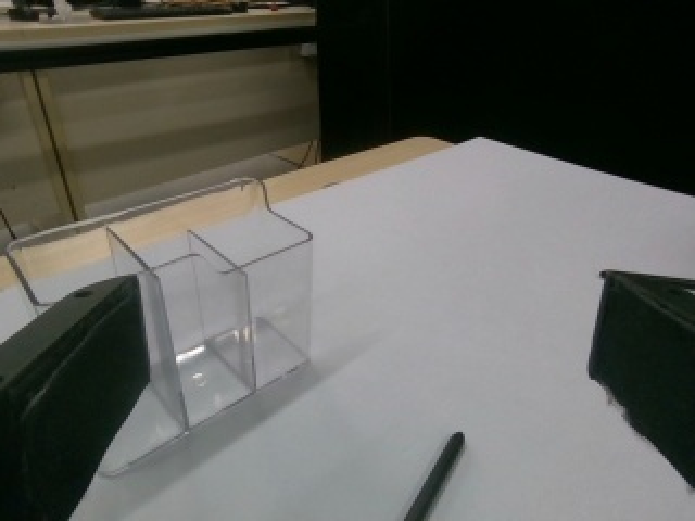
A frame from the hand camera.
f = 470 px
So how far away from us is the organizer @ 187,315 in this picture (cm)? 20.3
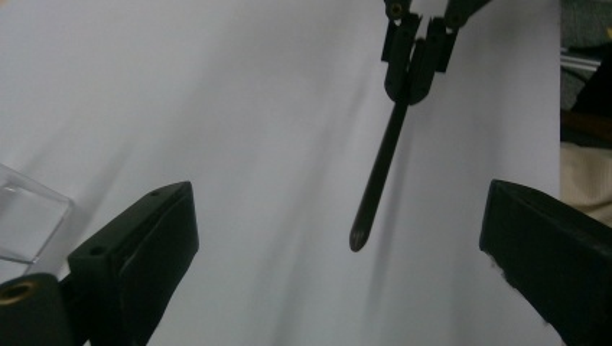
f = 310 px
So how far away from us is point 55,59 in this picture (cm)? 26.6
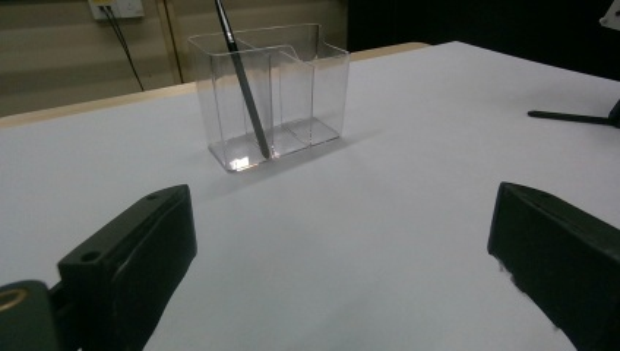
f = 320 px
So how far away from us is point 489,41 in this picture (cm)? 109.4
